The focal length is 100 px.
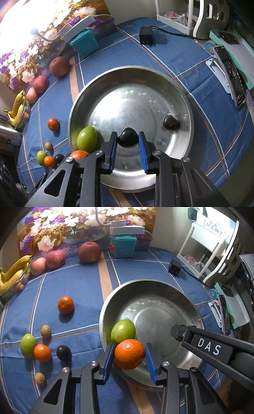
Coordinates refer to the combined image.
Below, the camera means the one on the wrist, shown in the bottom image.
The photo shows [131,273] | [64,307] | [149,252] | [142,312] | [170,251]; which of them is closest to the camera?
[64,307]

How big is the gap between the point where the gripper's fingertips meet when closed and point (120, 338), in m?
0.018

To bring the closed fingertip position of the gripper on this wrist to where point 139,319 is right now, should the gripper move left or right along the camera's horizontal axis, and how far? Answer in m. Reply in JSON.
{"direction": "right", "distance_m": 0.024}

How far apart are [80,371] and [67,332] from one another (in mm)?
123

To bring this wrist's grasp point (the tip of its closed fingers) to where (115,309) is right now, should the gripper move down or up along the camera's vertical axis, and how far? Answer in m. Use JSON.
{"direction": "up", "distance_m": 0.052}

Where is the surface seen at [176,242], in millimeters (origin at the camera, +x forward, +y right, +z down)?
(412, 298, -470)

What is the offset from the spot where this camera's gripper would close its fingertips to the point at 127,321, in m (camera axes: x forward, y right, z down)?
(0.031, -0.002, -0.030)

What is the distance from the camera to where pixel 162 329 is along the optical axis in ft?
0.662

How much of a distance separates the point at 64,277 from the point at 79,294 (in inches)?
3.87

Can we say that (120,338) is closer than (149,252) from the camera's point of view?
Yes

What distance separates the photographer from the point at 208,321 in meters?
0.244

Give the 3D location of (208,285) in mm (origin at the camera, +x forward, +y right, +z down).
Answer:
(348, 405, -166)

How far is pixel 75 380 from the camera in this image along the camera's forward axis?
2.37 inches

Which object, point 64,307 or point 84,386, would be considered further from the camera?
point 64,307

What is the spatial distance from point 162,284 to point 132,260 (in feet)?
0.526

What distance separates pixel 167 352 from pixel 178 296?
0.143m

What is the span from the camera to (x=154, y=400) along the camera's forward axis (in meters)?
0.129

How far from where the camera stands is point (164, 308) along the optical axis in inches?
8.95

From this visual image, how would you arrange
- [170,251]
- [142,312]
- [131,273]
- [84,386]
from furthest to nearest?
[170,251] > [131,273] > [142,312] > [84,386]

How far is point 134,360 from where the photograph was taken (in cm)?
9.9

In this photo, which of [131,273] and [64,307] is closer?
[64,307]

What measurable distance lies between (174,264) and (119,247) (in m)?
0.199

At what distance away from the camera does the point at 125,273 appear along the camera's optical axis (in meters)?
0.259

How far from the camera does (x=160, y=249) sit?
0.433m

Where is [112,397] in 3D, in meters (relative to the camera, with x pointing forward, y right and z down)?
(0.125, -0.027, 0.133)

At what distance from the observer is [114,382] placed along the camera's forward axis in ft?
0.455

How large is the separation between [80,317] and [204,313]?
1.178ft
